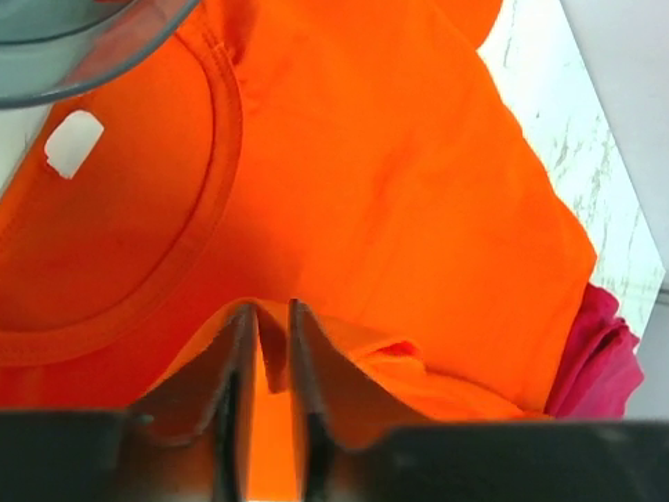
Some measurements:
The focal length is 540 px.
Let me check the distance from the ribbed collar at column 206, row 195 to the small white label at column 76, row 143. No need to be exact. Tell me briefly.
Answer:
~67 millimetres
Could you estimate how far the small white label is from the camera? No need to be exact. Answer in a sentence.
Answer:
It's 225 millimetres away.
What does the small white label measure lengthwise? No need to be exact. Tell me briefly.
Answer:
About 28 millimetres, I think.
